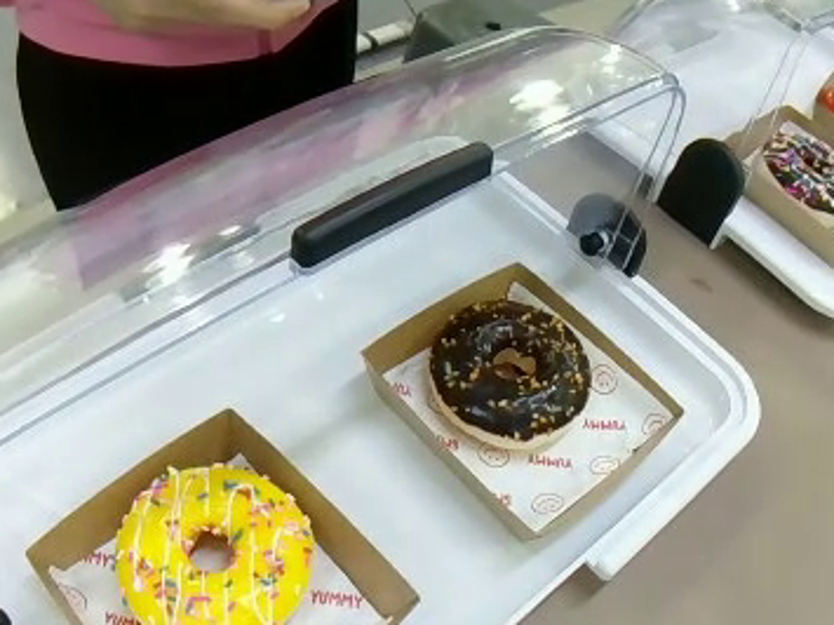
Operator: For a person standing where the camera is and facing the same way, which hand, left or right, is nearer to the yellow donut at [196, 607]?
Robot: Left
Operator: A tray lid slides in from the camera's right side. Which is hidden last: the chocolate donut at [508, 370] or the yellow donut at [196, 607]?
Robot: The yellow donut
